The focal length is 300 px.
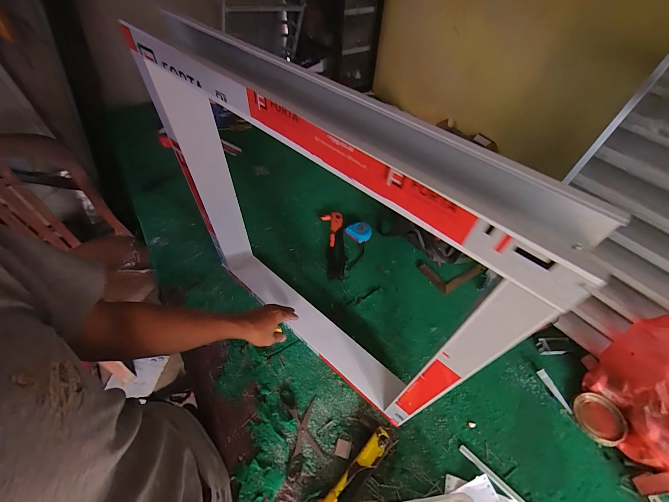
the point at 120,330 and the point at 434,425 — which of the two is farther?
the point at 434,425

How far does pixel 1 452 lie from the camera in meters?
0.16

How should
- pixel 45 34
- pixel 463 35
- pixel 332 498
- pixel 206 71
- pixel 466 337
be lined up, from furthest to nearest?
pixel 463 35 > pixel 45 34 > pixel 332 498 > pixel 206 71 > pixel 466 337

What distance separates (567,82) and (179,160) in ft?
5.03

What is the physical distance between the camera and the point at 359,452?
0.60 meters

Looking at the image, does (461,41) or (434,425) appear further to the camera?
(461,41)

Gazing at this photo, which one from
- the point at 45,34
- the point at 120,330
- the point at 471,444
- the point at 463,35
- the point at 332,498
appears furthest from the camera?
the point at 463,35

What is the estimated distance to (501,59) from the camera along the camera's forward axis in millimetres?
1320

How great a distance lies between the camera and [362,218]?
0.94 metres

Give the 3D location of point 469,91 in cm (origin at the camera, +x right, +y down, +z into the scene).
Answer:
(70.6, -83.4, 155.8)

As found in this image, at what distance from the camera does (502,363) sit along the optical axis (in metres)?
0.72

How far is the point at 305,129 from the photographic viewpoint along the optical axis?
276 millimetres

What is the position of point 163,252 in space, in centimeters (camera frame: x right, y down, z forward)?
(-49.8, 0.3, 87.2)

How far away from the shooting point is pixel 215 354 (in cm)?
70.1

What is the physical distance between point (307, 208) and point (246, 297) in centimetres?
34.4

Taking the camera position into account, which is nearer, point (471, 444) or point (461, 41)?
point (471, 444)

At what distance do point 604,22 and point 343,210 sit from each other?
113.3cm

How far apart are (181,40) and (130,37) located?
0.07 meters

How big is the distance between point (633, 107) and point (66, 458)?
3.005 feet

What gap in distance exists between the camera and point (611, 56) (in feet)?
3.64

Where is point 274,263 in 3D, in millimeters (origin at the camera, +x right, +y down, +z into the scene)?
(-176, 35, 873)

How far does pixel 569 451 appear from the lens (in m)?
0.62

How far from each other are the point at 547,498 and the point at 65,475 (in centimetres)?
76.4
